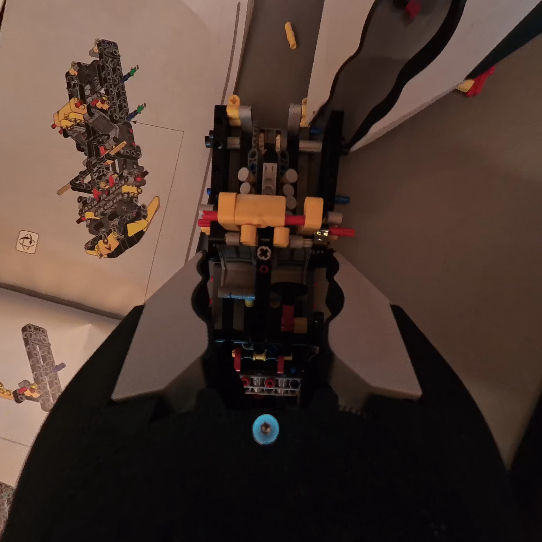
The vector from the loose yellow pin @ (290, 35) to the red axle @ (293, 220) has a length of 6.3 inches.
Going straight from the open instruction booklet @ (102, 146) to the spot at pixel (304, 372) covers 8.8 inches.
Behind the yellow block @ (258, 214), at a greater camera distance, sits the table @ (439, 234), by 2.3 inches.
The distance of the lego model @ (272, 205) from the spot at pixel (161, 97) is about 5.8 inches.
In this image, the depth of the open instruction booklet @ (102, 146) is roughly 6.9 inches.
